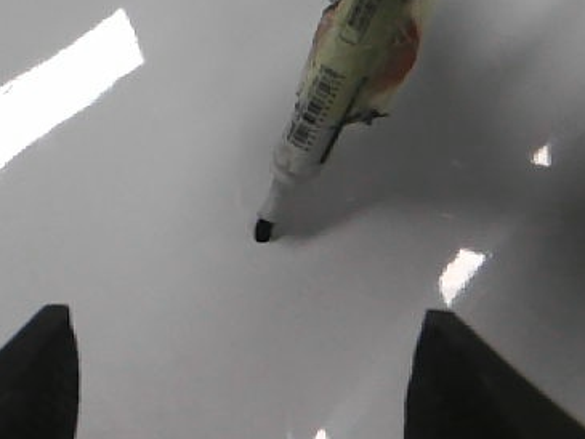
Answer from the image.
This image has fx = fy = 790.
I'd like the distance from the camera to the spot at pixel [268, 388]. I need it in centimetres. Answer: 21.4 cm
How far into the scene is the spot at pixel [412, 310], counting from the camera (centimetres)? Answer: 23.4 cm
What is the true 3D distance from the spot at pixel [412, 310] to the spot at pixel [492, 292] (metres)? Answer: 0.028 m
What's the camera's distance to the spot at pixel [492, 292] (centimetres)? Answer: 24.5 cm
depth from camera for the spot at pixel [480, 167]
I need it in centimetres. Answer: 26.1 cm
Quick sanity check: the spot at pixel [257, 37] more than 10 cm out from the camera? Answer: yes
